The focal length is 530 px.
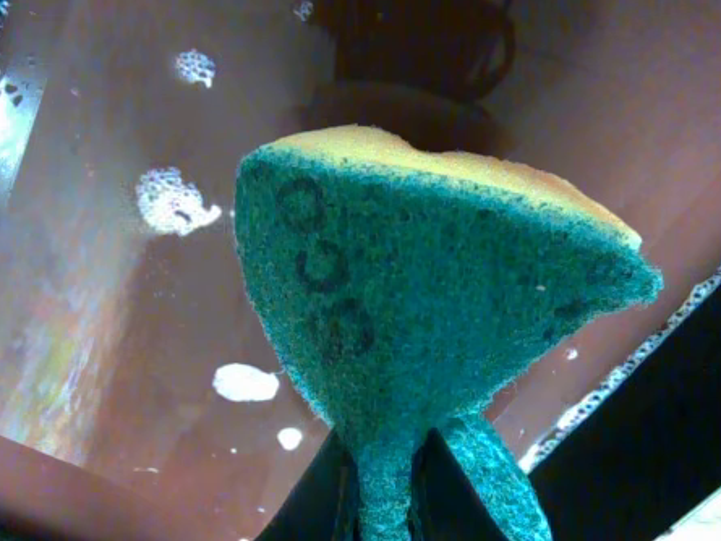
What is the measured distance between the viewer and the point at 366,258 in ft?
0.249

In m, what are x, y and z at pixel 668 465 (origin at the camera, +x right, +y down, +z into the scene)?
(0.072, 0.046, 0.119)

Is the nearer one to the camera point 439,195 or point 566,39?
point 439,195

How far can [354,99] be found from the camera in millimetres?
113

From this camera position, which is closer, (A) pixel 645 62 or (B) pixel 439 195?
(B) pixel 439 195

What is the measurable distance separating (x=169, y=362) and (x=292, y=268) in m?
0.082

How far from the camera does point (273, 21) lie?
107mm

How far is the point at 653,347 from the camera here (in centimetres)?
13.6

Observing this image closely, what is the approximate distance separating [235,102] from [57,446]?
0.392ft

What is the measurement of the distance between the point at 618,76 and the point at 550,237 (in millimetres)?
56

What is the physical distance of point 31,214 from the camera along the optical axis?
0.128m

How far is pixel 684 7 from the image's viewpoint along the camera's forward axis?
0.101 m

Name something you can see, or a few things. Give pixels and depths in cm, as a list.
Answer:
- green-and-yellow sponge (426, 298): 7.7 cm

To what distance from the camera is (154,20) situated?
0.107m

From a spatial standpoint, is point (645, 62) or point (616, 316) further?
point (616, 316)

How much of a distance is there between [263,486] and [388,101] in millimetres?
123

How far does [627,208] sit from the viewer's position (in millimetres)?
121

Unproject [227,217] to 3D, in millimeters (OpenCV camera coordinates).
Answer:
(-31, -13, 126)
